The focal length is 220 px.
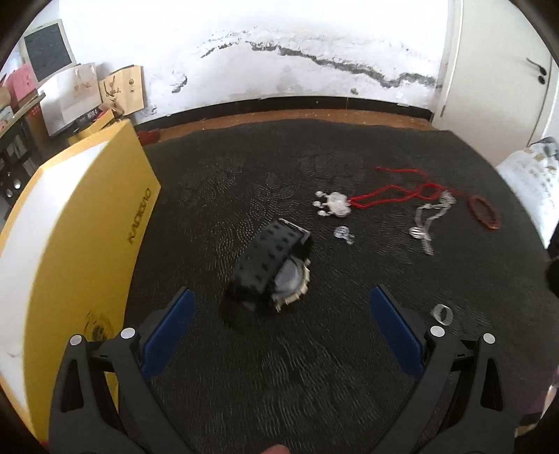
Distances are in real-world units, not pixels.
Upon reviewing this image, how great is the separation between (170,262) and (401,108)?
1872mm

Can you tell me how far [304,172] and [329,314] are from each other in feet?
0.563

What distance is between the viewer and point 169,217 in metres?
0.226

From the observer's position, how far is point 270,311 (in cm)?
16.2

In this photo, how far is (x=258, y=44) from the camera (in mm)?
982

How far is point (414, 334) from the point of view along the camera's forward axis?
0.064m

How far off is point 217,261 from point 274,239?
0.087m

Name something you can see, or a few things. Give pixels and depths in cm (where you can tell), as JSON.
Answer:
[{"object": "black mat", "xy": [280, 384], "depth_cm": 12.7}, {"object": "black watch", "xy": [271, 267], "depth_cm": 11.9}, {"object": "yellow box", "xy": [80, 244]}]

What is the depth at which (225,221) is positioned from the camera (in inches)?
8.62

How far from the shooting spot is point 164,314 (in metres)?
0.080

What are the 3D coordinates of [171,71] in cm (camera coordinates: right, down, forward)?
(-73.2, -104.8, 102.2)

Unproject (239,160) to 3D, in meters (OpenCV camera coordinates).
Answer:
(-0.056, -0.091, 0.282)

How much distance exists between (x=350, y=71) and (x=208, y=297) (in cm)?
159.8

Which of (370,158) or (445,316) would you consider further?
(370,158)

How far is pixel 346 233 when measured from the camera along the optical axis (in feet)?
0.667

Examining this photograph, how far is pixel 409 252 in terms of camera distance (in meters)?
0.187

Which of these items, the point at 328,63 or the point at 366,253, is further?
the point at 328,63

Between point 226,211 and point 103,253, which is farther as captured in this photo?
point 226,211
